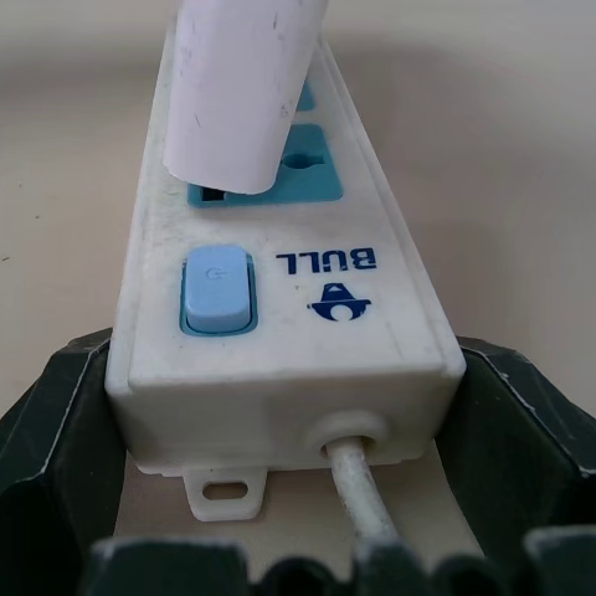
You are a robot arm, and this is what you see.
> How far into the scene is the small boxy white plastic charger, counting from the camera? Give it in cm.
About 8.1cm
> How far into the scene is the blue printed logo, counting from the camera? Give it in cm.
About 8.1cm
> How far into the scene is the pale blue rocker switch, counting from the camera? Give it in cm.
About 7.9cm
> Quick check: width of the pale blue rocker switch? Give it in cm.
About 1.0cm
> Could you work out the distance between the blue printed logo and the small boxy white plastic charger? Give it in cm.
About 3.9cm
